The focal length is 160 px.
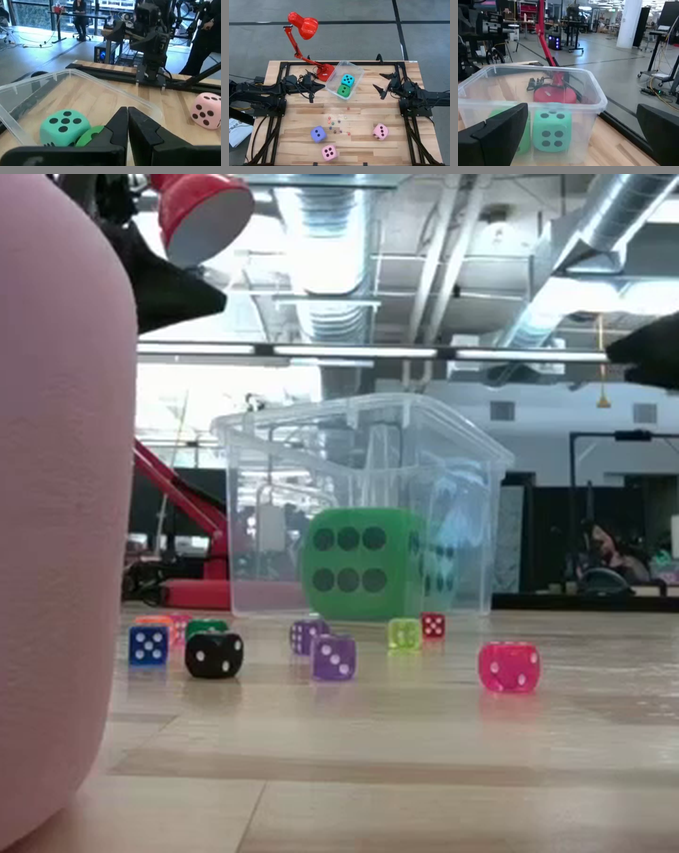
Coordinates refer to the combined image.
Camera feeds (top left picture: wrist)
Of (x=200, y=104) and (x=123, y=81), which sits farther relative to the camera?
(x=123, y=81)

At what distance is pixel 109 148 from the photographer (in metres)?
0.035

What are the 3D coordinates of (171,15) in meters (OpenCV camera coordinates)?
(0.188, -0.210, 0.486)

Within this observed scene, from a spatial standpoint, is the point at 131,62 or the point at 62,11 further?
the point at 62,11

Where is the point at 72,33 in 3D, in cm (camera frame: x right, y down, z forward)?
(-111.9, -147.8, 476.4)

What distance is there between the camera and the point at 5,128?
39.0 centimetres

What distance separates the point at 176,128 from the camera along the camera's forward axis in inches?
17.42

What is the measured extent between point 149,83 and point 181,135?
269 mm

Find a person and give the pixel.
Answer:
[216,25]

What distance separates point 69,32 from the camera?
476.2cm

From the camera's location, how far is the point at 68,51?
384.2 cm

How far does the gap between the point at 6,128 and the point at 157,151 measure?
0.444m

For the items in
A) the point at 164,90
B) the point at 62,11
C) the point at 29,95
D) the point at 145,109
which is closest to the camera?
the point at 145,109

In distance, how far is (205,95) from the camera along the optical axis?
0.455 meters

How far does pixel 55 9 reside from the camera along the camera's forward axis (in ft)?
14.245

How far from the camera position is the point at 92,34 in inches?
183.41

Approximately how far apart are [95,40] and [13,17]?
260.2 cm

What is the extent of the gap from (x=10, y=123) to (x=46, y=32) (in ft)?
17.015
